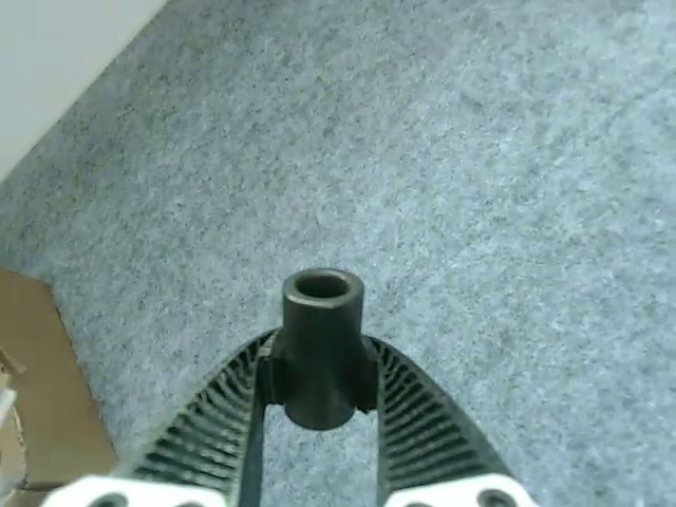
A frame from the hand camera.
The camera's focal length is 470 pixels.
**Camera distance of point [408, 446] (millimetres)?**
86 millimetres

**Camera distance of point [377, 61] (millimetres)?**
249 millimetres

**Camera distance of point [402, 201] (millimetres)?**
216 millimetres

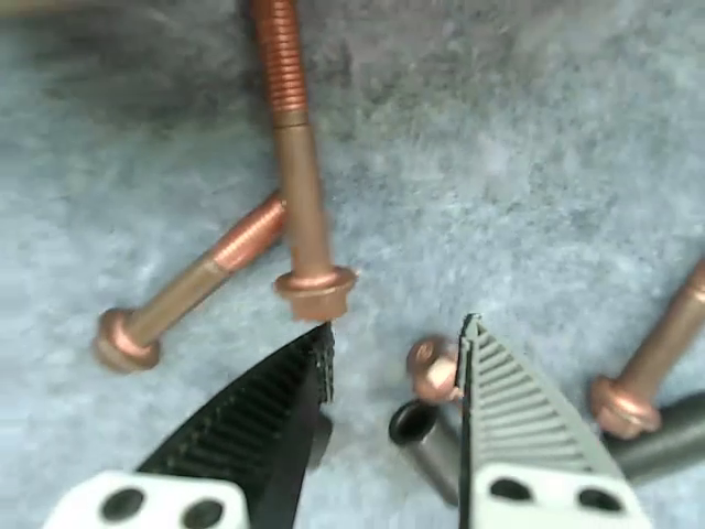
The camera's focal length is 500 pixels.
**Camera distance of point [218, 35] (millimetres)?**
111 millimetres

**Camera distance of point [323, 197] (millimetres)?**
122 millimetres

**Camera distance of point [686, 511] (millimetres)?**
175 millimetres

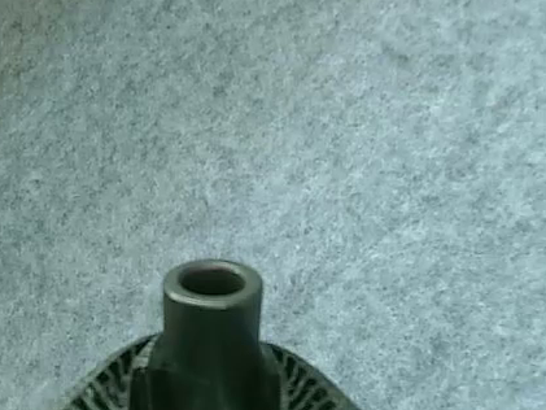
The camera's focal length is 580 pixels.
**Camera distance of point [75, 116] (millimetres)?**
281 millimetres

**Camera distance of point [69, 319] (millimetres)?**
236 millimetres

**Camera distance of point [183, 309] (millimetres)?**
99 millimetres

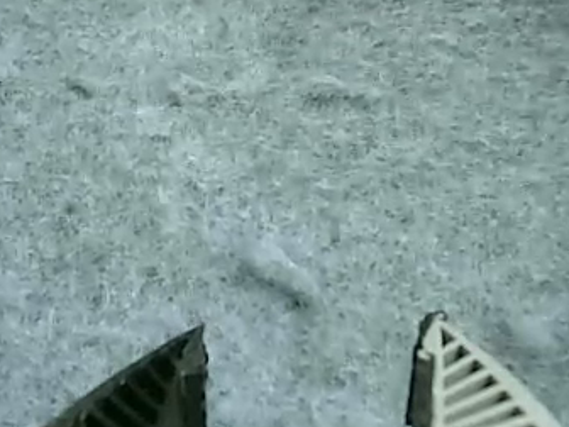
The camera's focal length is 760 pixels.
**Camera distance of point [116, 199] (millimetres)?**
173 millimetres

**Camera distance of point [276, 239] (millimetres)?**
166 millimetres

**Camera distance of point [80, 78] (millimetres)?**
187 millimetres

